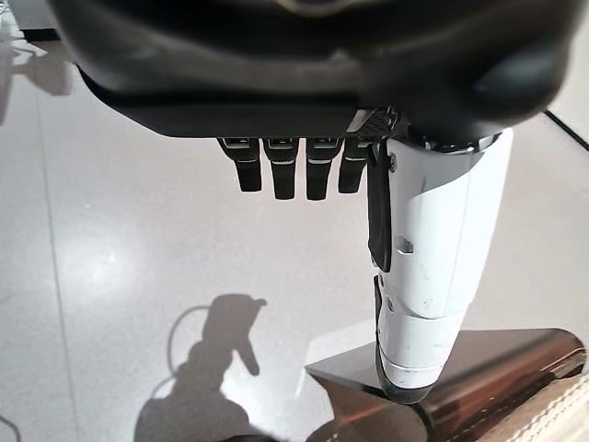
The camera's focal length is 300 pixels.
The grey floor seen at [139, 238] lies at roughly 653 millimetres from the camera.
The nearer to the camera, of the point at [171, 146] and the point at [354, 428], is the point at [354, 428].
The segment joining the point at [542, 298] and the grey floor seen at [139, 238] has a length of 1075 millimetres.
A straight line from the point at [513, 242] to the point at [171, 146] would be 1033 millimetres long.
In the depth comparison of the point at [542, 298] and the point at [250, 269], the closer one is the point at [250, 269].
